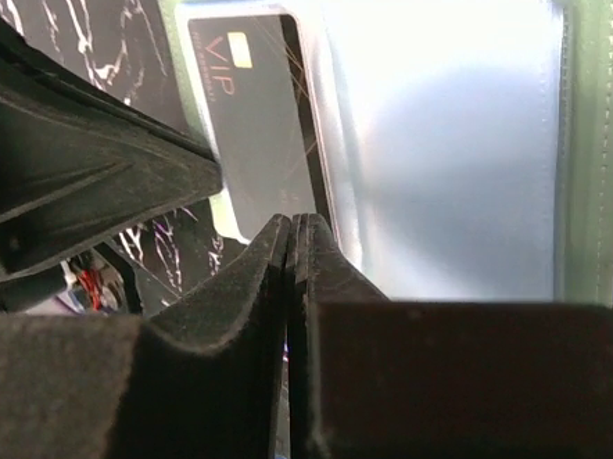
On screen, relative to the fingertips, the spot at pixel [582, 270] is lower.
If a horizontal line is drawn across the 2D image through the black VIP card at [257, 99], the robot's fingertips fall below it.
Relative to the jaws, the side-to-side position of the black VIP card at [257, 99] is 1.2 cm to the left.
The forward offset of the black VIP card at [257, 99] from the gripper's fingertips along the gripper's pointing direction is 4.5 cm.
